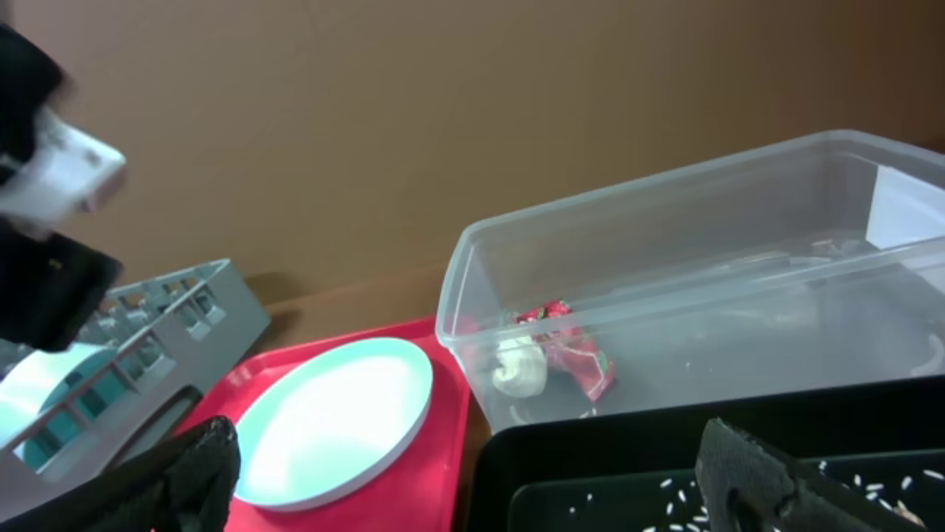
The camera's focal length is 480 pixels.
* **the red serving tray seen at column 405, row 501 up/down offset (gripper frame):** 8 in down
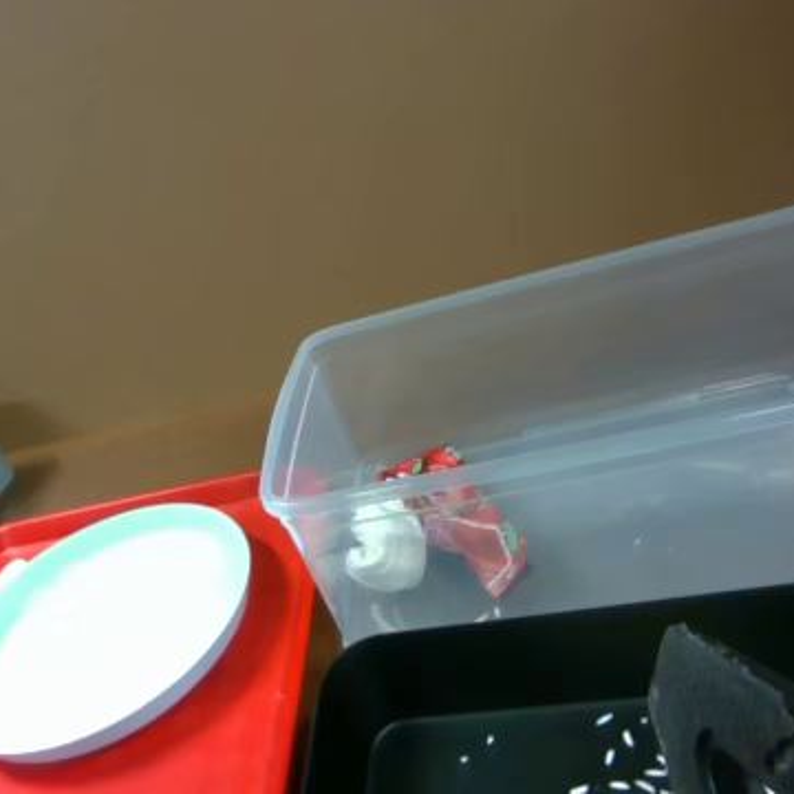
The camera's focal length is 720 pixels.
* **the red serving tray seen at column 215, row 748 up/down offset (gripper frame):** 8 in down
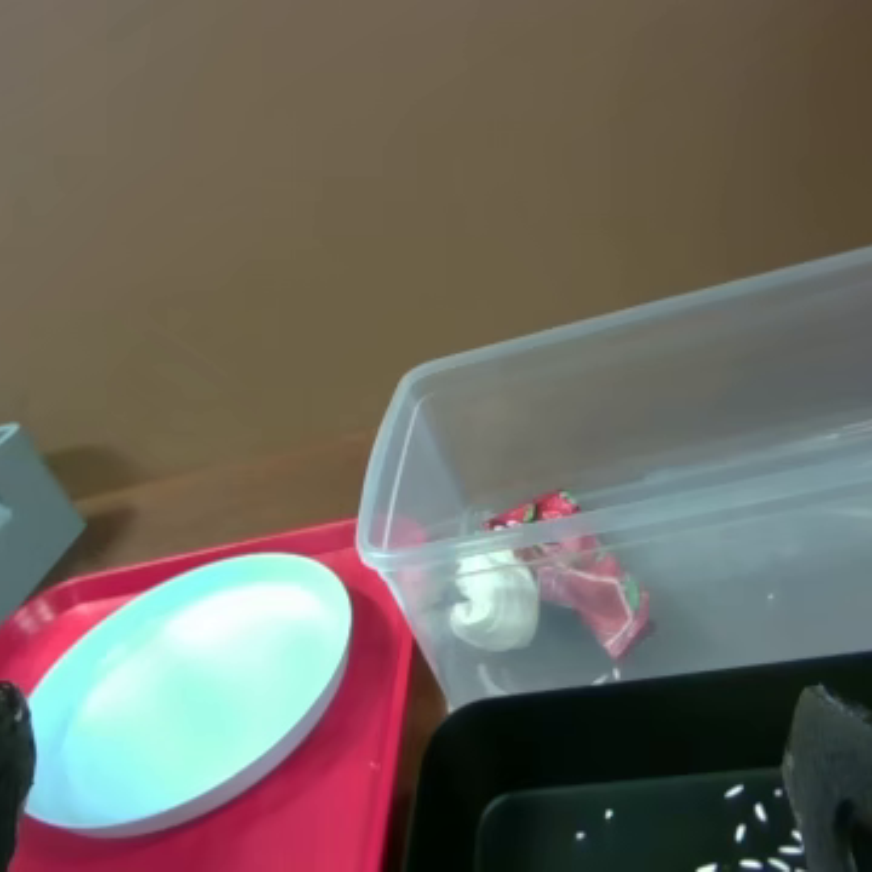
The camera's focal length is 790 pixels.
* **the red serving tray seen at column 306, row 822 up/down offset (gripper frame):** 8 in down
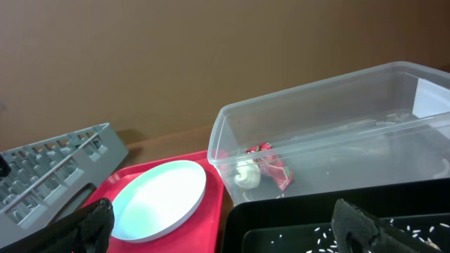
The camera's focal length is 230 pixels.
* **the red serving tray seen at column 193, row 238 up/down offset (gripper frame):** 8 in down
